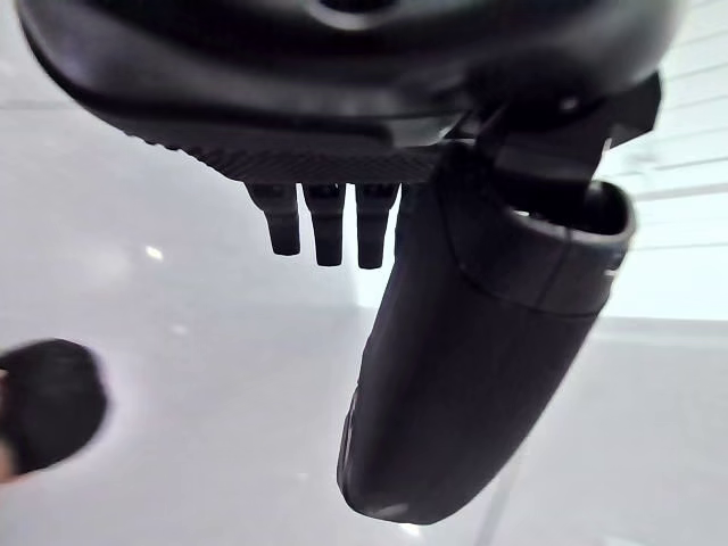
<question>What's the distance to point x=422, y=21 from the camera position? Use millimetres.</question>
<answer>37 millimetres</answer>
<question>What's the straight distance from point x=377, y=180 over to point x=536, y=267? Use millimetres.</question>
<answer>40 millimetres</answer>
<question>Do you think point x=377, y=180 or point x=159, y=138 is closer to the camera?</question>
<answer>Point x=159, y=138</answer>
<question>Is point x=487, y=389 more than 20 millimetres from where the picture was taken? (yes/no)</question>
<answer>Yes</answer>
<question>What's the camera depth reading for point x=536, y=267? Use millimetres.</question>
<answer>48 millimetres</answer>
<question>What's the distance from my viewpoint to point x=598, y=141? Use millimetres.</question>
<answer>45 millimetres</answer>
